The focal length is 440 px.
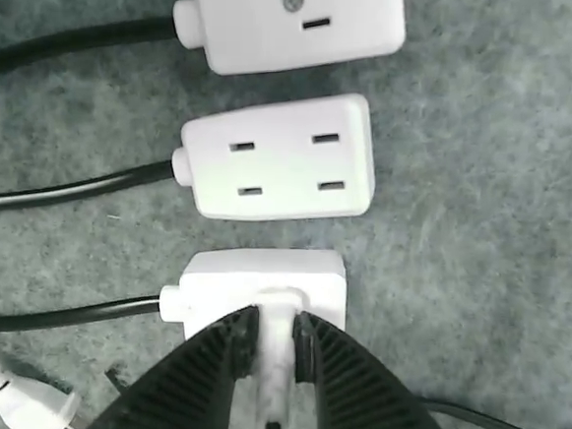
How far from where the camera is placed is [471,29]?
105mm

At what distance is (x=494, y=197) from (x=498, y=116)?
23 mm

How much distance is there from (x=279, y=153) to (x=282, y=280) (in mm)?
41

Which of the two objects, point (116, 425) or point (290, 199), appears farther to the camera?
point (290, 199)

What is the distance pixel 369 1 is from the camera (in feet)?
0.276

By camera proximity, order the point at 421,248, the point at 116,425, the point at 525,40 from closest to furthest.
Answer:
the point at 116,425 → the point at 525,40 → the point at 421,248

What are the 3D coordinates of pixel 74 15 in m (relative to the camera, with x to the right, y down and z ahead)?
(-0.054, -0.051, 0.115)

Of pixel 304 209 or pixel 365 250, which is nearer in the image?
pixel 304 209

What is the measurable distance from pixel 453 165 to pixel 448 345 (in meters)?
0.063

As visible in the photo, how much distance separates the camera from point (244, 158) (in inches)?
4.17

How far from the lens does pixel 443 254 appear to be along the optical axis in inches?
5.17

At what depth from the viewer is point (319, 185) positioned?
0.106 meters

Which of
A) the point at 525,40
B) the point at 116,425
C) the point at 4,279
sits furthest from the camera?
the point at 4,279

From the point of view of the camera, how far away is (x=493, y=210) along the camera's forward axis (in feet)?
0.406

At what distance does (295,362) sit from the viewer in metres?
0.107

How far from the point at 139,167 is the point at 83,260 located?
41 mm

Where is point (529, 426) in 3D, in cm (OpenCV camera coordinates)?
(8.7, 7.6, 15.7)

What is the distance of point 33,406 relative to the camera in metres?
0.166

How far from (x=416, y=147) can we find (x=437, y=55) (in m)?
0.023

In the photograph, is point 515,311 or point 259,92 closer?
point 259,92

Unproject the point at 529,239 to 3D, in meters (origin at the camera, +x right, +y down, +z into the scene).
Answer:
(0.070, 0.007, 0.126)

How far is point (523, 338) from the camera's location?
0.464 ft
